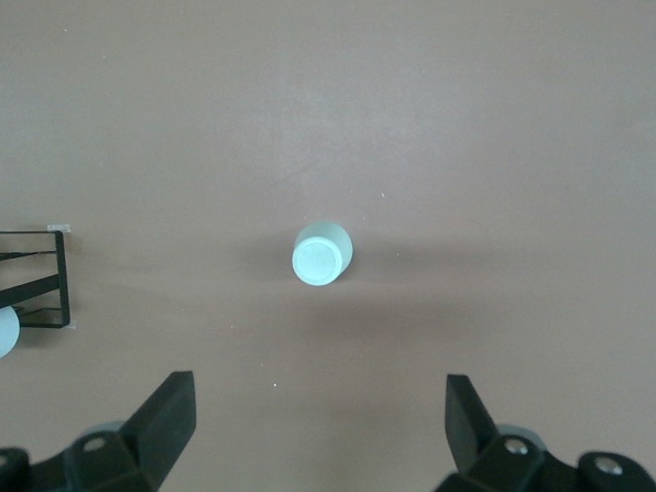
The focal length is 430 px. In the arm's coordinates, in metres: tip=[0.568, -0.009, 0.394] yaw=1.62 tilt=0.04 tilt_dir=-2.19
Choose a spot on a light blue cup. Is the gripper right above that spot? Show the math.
Light blue cup: at (321, 258)
Going straight down, the gripper lands at: (350, 249)
Gap right in the image ≈ -0.030 m
Gap up in the image ≈ -0.001 m
Image right, in the arm's axes = (cos(yaw), sin(yaw)) = (cos(1.62), sin(1.62)) = (-0.049, 0.999)
Image up, in the arm's axes = (-sin(yaw), cos(yaw)) = (-0.999, -0.049)
Move = gap right · image right + gap up · image up = -0.030 · (-0.049, 0.999) + (-0.001) · (-0.999, -0.049) = (0.002, -0.030) m
Goal = tip + move = (0.568, -0.009) + (0.002, -0.030) = (0.570, -0.039) m
Length of the move = √(0.002² + (-0.030)²) = 0.030 m
Lined up (within 0.02 m)? 0.030 ≥ 0.02, so no
